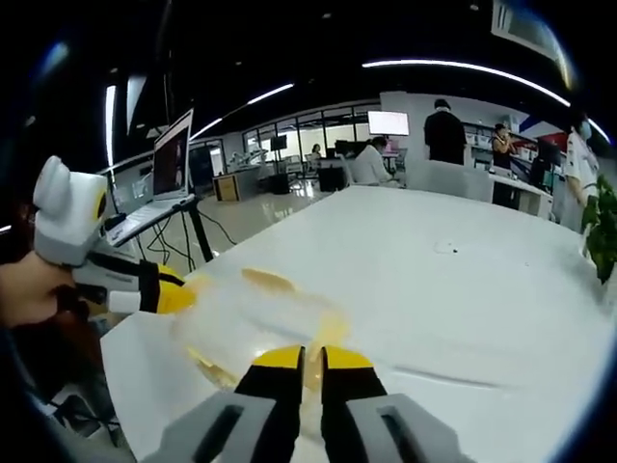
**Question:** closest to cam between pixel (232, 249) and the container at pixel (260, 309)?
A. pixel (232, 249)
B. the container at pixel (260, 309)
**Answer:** B

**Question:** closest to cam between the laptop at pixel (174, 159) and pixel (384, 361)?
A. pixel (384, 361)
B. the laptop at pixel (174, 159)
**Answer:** A

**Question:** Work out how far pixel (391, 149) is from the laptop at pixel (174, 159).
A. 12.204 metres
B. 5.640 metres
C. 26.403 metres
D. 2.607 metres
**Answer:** D

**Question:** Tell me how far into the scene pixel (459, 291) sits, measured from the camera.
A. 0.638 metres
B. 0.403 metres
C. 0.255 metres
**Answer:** C

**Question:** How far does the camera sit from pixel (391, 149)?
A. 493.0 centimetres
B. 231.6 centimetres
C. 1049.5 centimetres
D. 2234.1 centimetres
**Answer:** B

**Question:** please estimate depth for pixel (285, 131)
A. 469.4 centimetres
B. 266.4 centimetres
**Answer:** A

